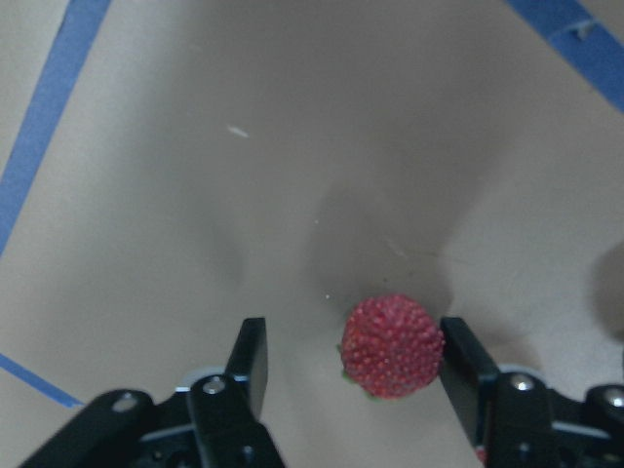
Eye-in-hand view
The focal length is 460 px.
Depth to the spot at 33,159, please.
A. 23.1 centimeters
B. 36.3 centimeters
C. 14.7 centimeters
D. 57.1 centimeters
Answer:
C. 14.7 centimeters
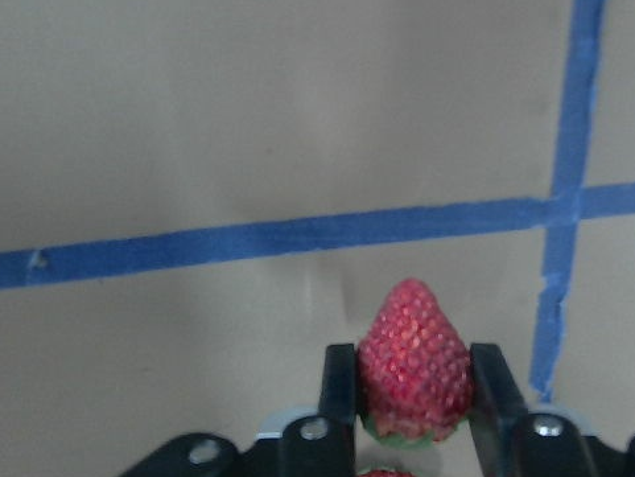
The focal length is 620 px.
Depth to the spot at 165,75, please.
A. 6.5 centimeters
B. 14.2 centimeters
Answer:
B. 14.2 centimeters
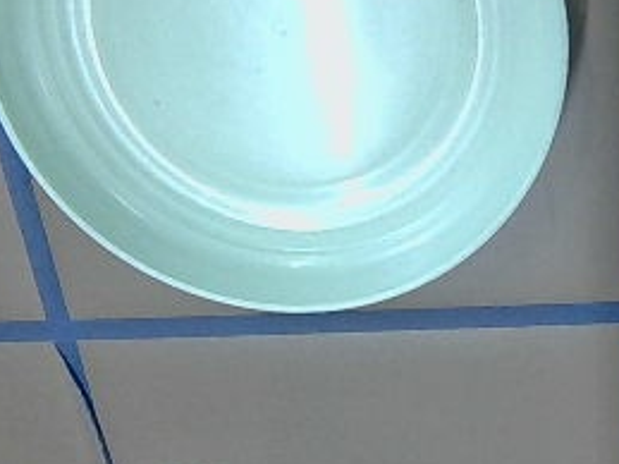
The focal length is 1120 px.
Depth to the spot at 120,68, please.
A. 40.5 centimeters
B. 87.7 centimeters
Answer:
A. 40.5 centimeters
